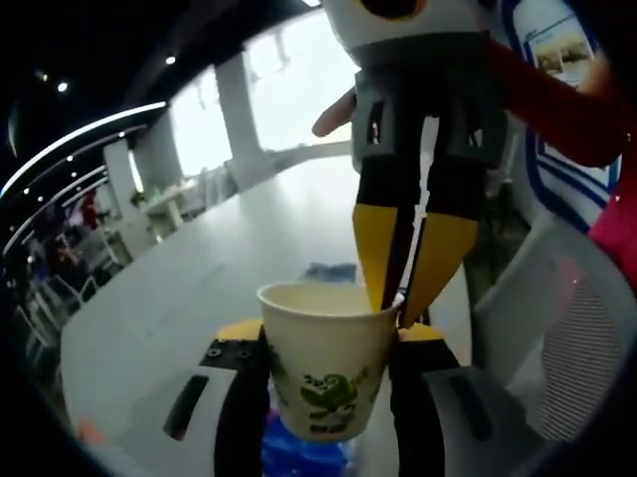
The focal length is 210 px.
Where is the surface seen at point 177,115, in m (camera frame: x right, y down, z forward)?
(-2.977, -2.333, 2.931)

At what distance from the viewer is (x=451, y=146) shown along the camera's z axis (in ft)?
0.231

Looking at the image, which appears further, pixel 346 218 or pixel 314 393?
pixel 346 218

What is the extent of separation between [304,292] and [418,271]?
2.70 inches

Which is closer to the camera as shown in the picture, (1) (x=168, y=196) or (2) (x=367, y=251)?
(2) (x=367, y=251)

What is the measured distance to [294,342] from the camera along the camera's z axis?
2.77 inches

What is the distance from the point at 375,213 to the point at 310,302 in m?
0.064

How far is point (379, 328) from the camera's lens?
73 mm

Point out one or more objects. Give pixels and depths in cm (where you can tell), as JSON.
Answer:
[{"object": "table", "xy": [189, 268], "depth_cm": 53.1}, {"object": "mesh chair", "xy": [557, 327]}]

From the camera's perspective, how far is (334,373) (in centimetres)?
6.8

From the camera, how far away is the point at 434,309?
28.7 centimetres

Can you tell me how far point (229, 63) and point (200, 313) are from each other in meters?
3.453

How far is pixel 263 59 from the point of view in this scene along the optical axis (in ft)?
6.566

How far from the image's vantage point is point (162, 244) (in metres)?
0.760

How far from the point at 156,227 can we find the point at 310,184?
145.69 inches

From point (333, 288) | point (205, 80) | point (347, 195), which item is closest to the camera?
point (333, 288)

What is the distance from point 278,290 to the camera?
109mm

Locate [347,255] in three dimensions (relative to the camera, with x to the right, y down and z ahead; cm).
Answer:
(4.6, 5.1, 46.8)
